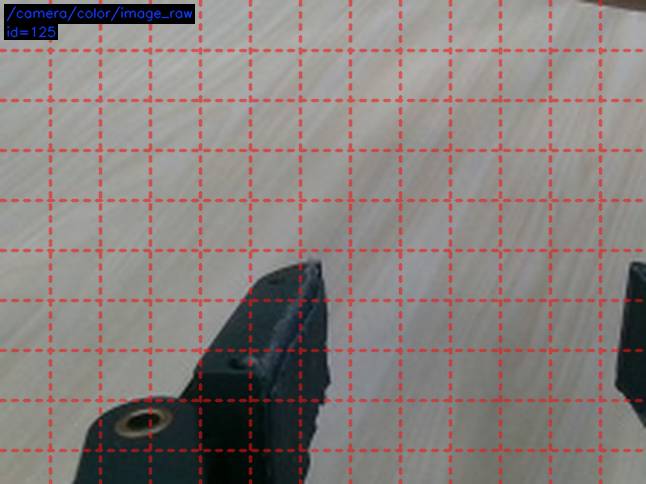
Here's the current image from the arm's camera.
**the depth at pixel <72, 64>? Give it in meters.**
Roughly 0.348m.

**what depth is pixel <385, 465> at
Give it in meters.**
Roughly 0.172m.

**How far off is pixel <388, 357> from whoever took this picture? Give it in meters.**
Roughly 0.197m.

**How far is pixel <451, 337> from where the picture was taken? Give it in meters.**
Roughly 0.199m.

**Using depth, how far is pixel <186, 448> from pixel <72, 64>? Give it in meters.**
Roughly 0.326m.

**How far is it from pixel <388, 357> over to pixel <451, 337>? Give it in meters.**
Roughly 0.022m.

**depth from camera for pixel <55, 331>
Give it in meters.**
Roughly 0.222m.

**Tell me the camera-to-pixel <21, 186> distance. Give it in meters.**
Roughly 0.280m.

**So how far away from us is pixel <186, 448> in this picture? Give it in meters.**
Roughly 0.065m.

